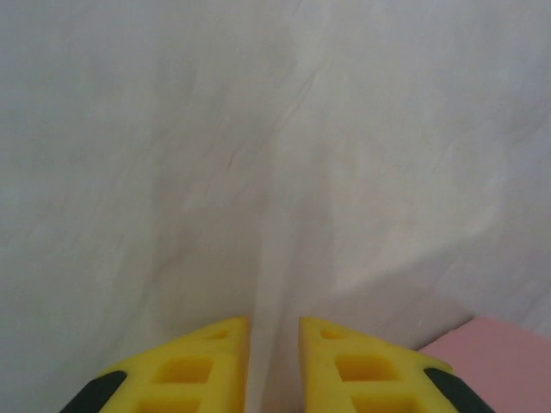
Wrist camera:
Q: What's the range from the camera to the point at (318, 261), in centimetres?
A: Looks like 10.1 centimetres.
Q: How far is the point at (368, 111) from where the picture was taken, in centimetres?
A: The camera is 10.2 centimetres from the point at (368, 111).
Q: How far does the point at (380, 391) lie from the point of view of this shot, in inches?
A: It's 2.3 inches away.
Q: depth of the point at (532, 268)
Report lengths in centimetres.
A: 15.1 centimetres, roughly.
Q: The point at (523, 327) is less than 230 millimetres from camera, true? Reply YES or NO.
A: YES
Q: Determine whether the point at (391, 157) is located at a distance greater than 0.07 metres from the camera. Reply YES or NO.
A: YES
